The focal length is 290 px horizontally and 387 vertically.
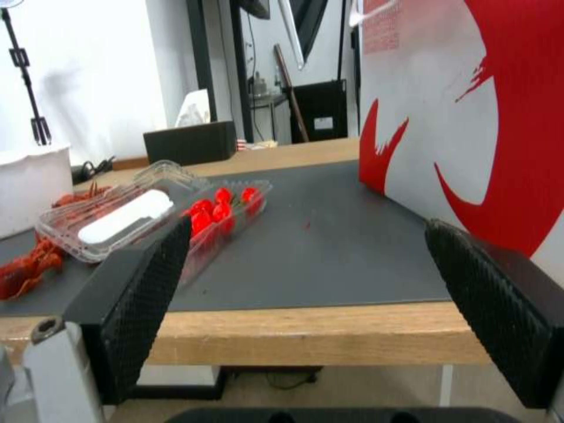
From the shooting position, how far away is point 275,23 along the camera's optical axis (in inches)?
98.93

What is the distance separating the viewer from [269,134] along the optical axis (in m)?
1.945

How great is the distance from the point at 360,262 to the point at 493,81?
0.145 meters

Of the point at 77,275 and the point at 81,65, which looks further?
the point at 81,65

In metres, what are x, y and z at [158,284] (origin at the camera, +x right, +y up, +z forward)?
(-0.041, -0.018, 0.094)

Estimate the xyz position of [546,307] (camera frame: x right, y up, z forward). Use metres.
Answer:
(0.065, -0.018, 0.070)

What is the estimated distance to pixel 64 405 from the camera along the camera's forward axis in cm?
6.0

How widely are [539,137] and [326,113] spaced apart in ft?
8.319

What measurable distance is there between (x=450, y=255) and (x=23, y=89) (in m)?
1.228

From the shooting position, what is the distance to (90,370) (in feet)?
0.226

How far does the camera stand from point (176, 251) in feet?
0.361

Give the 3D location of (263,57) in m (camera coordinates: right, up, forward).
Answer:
(-0.180, 1.058, 2.585)

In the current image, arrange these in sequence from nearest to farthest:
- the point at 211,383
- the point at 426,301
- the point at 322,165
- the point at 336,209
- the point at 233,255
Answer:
the point at 426,301, the point at 233,255, the point at 336,209, the point at 322,165, the point at 211,383

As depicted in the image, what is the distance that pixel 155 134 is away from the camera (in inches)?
29.87

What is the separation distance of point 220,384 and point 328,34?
227.9 centimetres

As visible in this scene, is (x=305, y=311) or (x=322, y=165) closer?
(x=305, y=311)

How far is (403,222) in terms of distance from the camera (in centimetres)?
31.3

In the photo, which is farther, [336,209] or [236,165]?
[236,165]

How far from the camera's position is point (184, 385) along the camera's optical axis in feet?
3.807

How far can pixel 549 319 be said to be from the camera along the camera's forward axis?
0.067m

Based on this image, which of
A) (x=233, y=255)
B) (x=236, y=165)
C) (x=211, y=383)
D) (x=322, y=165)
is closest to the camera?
(x=233, y=255)

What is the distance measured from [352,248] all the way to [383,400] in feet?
3.121

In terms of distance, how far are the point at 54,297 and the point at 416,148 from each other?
15.32 inches
